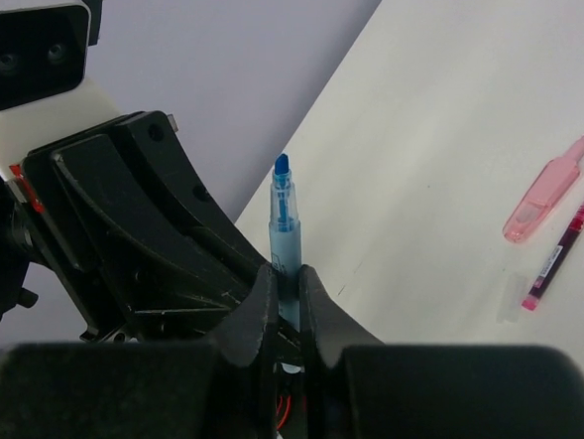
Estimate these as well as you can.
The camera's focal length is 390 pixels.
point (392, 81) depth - 56.4cm
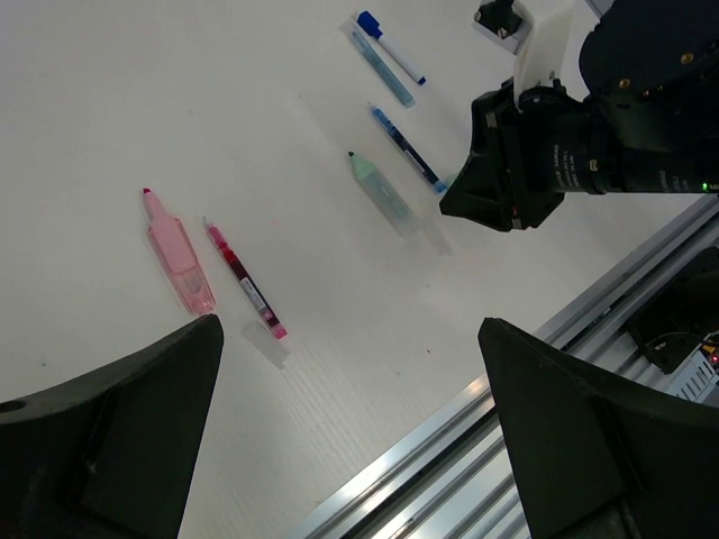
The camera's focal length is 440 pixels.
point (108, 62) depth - 39.2cm
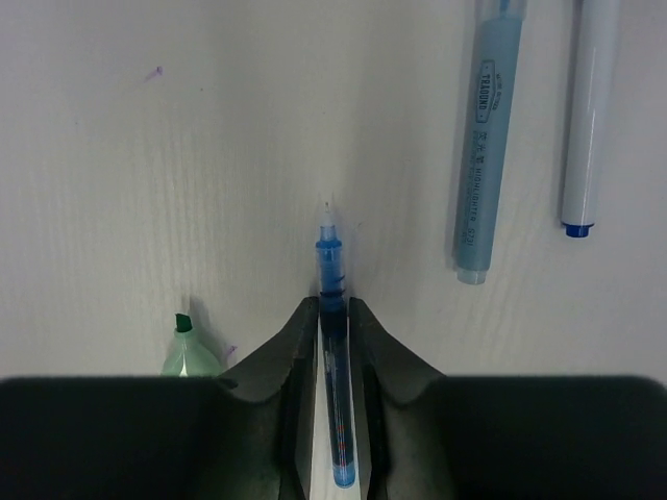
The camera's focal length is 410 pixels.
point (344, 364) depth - 15.2cm
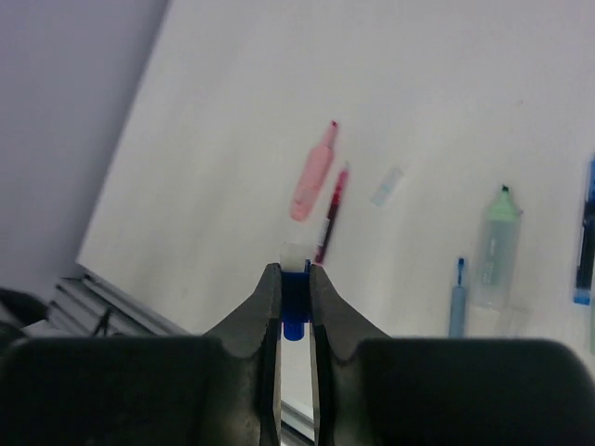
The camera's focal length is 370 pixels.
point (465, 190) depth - 32.5cm
